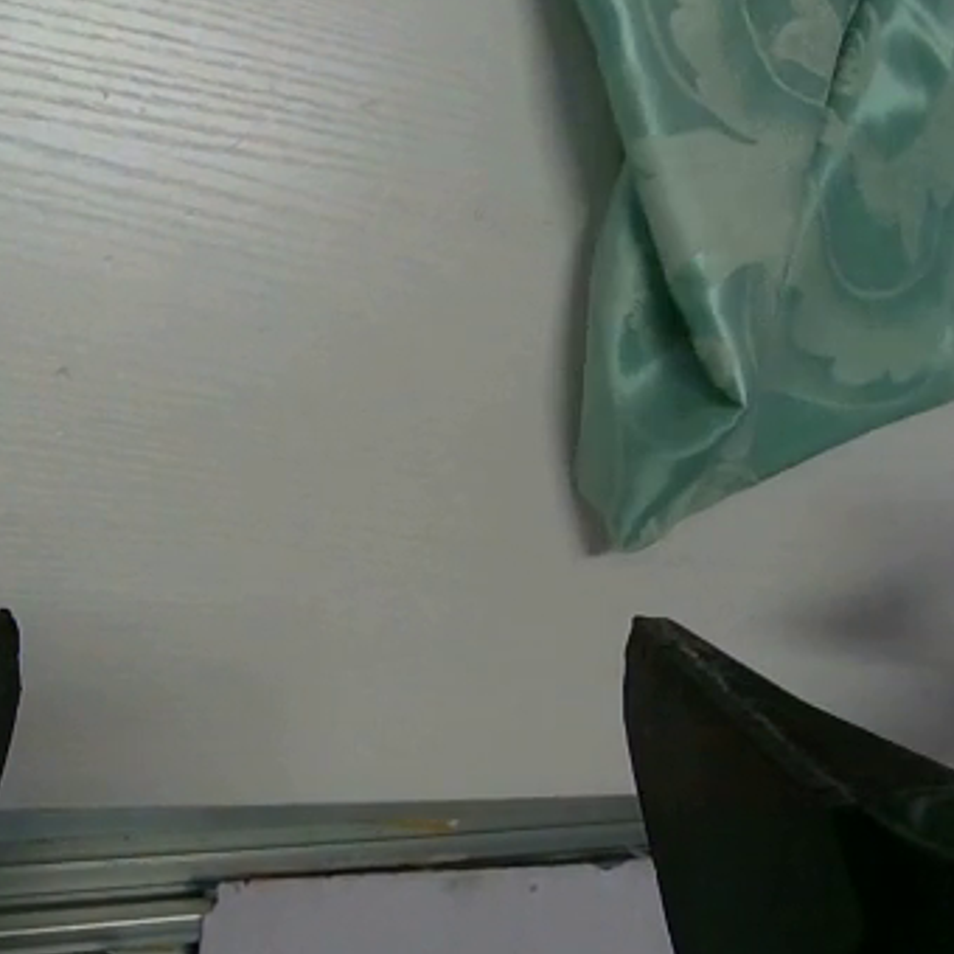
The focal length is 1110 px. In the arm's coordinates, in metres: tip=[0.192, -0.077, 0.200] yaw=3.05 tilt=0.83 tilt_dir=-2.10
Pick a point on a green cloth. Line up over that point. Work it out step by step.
Green cloth: at (860, 29)
Where the gripper would land: (65, 482)
Error right in the picture ≈ 0.280 m
Error up in the picture ≈ 0.153 m
Picture right, in the arm's axes = (cos(yaw), sin(yaw)) = (cos(3.05), sin(3.05)) = (-0.996, 0.091)
Picture up, in the arm's axes = (-sin(yaw), cos(yaw)) = (-0.091, -0.996)
Move = error right × picture right + error up × picture up = 0.280 × (-0.996, 0.091) + 0.153 × (-0.091, -0.996) = (-0.293, -0.127) m
Goal = tip + move = (0.192, -0.077) + (-0.293, -0.127) = (-0.101, -0.204) m
Length of the move = √((-0.293)² + (-0.127)²) = 0.319 m
Already lined up (within 0.02 m)? 0.319 ≥ 0.02, so no
